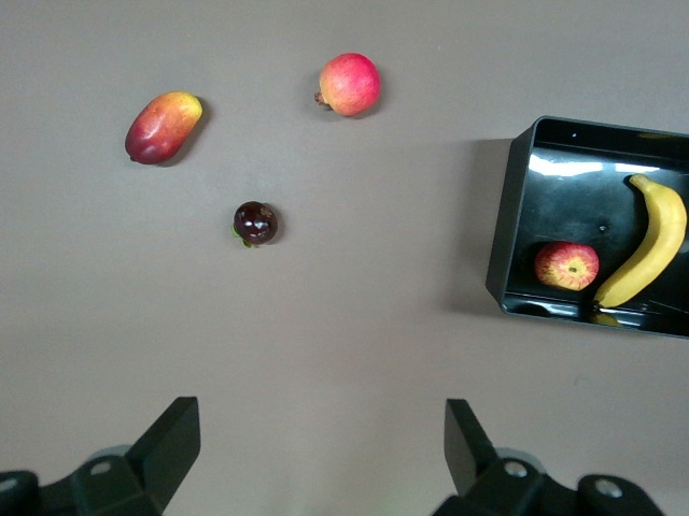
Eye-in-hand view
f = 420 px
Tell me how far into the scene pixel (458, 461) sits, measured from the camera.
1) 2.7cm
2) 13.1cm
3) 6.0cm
2) 13.1cm
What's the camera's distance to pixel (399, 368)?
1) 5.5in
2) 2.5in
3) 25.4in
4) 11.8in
3) 25.4in
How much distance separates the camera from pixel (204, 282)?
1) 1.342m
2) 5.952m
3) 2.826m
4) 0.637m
4) 0.637m
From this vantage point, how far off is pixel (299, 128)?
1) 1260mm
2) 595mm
2) 595mm
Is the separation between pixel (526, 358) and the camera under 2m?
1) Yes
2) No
1) Yes
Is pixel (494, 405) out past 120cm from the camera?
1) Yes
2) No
2) No
